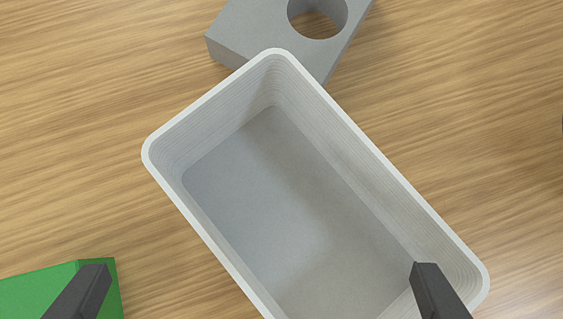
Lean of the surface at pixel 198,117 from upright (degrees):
0
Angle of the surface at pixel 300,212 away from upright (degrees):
90
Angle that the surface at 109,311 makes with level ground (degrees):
90
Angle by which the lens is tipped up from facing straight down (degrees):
13
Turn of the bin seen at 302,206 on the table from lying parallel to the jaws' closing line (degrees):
50
